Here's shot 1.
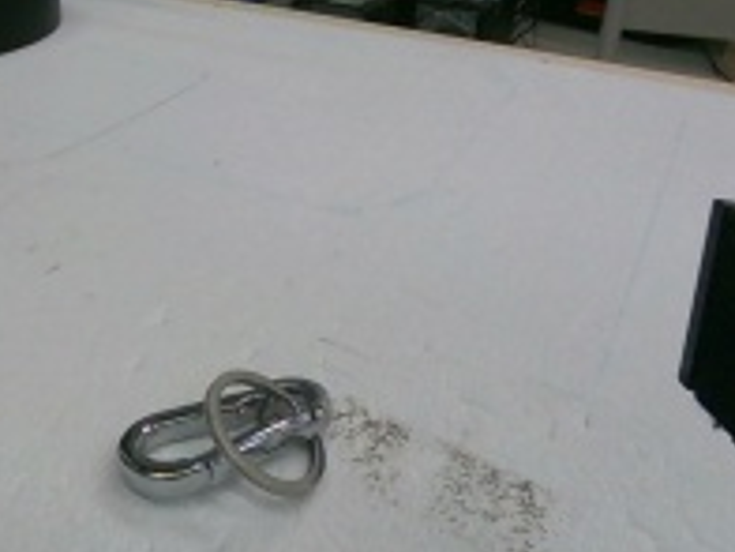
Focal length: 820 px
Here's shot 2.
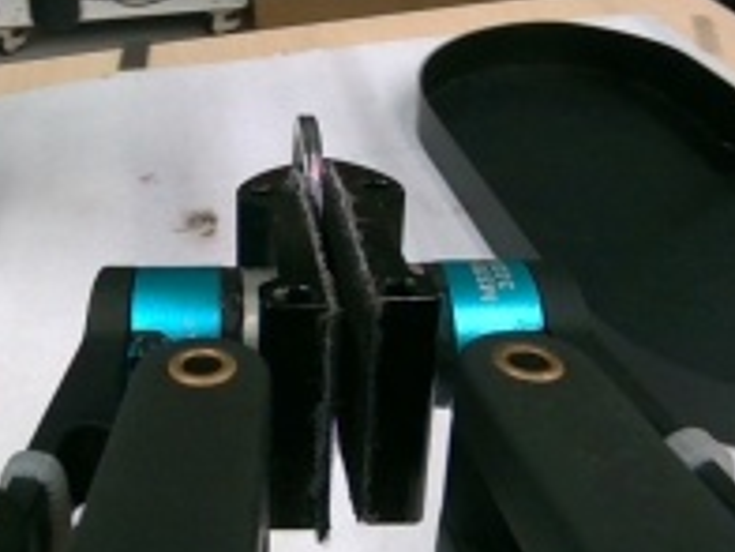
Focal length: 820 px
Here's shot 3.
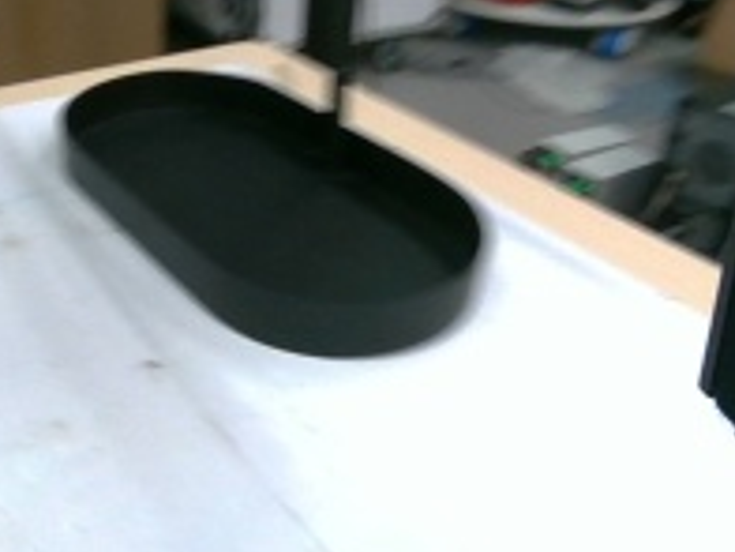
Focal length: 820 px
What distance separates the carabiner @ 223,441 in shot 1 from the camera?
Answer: Roughly 6.6 inches.
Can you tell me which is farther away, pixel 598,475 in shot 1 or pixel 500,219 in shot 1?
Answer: Pixel 500,219 in shot 1, it's more distant.
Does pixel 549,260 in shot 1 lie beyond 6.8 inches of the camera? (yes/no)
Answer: Yes.
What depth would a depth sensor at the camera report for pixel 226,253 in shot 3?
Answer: 16.7 inches.
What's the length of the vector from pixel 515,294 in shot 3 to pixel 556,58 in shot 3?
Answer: Around 101.7 inches.
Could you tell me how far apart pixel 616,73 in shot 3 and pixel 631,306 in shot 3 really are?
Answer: Close to 99.4 inches.
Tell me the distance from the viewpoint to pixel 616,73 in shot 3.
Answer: About 108.9 inches.
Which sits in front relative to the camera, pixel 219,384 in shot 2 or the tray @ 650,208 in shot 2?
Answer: It looks like pixel 219,384 in shot 2 is nearer.
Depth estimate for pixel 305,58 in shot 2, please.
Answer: 21.2 inches, roughly.
